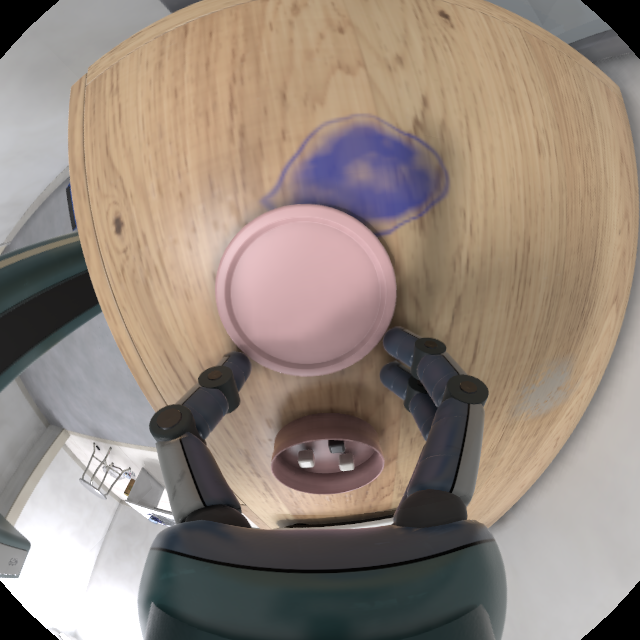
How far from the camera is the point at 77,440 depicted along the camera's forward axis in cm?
153.0

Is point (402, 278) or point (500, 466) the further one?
point (500, 466)

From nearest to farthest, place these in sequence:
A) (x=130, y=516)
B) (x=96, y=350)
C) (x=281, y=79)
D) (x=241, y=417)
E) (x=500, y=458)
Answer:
(x=281, y=79) < (x=241, y=417) < (x=500, y=458) < (x=96, y=350) < (x=130, y=516)

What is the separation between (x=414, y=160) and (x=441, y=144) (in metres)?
0.017

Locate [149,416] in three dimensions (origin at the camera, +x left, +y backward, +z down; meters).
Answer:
(1.083, -1.239, 0.613)

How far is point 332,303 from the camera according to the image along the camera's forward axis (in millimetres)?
104

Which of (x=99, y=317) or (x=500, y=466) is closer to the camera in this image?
(x=500, y=466)

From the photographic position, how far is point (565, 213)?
0.088 m

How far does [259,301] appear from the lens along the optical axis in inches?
4.08

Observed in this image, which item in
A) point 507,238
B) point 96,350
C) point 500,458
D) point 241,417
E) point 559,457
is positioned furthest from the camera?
point 96,350

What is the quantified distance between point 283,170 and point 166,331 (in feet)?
0.328

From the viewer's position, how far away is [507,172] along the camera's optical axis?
3.28 inches

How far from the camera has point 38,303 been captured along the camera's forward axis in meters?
0.224

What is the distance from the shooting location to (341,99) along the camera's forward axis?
0.074m

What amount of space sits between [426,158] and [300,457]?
0.179 metres

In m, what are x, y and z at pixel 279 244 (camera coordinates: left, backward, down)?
(0.016, -0.094, -0.030)

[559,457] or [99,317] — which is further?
[99,317]

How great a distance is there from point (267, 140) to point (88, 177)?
106 millimetres

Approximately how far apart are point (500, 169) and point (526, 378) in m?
0.147

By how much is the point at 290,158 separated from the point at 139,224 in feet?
0.258

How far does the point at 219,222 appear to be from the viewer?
9.6 centimetres

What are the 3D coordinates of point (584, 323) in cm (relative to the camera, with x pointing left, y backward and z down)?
(-21.7, -12.1, 0.3)

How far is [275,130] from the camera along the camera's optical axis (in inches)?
3.14
